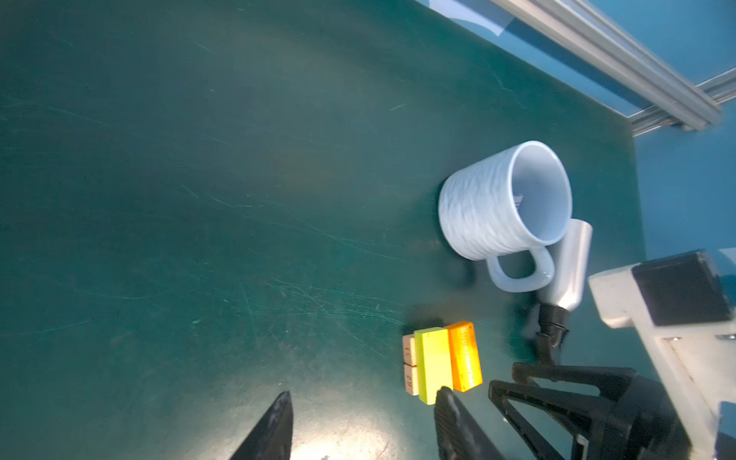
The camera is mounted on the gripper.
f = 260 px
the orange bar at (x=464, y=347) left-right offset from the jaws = right by 4 inches
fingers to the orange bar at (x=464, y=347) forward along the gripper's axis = 5 inches
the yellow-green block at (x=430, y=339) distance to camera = 10 inches
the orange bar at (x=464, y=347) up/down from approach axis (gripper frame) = down by 4 inches
